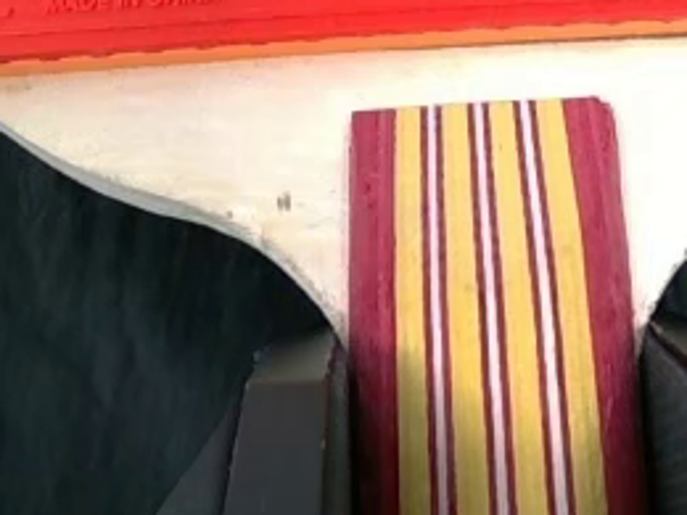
From the viewpoint of this photo, the open case at <30, 418> is 123 mm away.
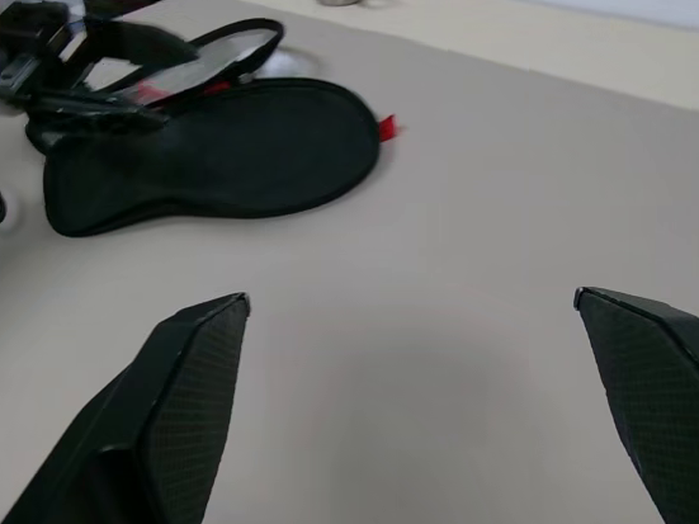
From the viewpoint of this photo, the point at <363, 138> is 425 mm away.
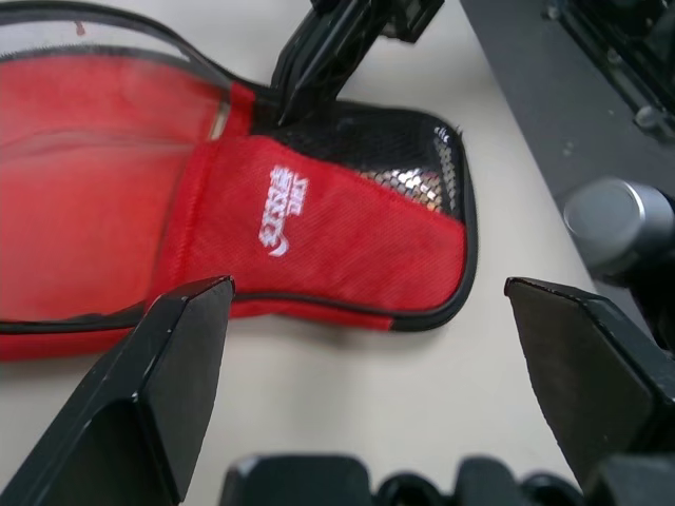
From the viewpoint of this photo, the white logo at <282, 210> is 171 mm away.
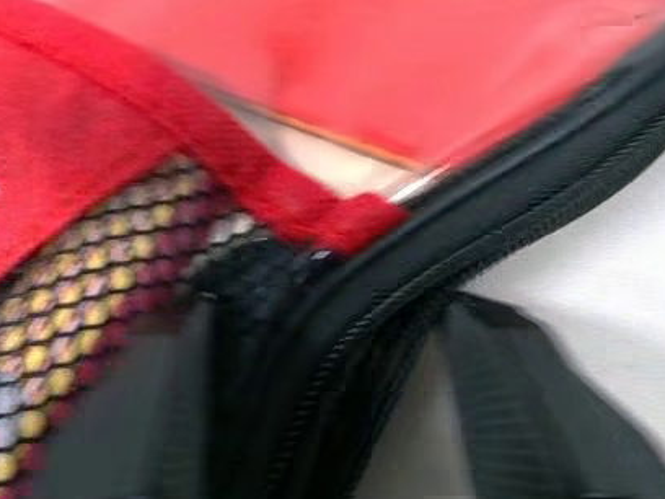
From the viewpoint of this photo, the black zip edging at <315, 408> is 89 mm away.
